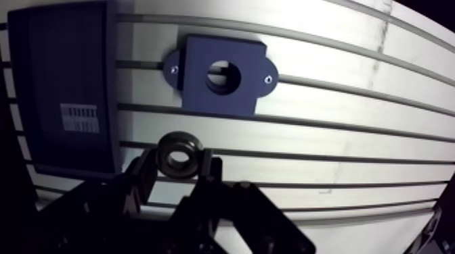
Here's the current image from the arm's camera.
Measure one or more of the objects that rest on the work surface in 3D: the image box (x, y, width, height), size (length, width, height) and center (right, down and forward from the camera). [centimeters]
blue bearing housing block: [163, 35, 115, 81]; [11.5, 7.6, 2.3]; [-0.6, -5.3, 25.5] cm

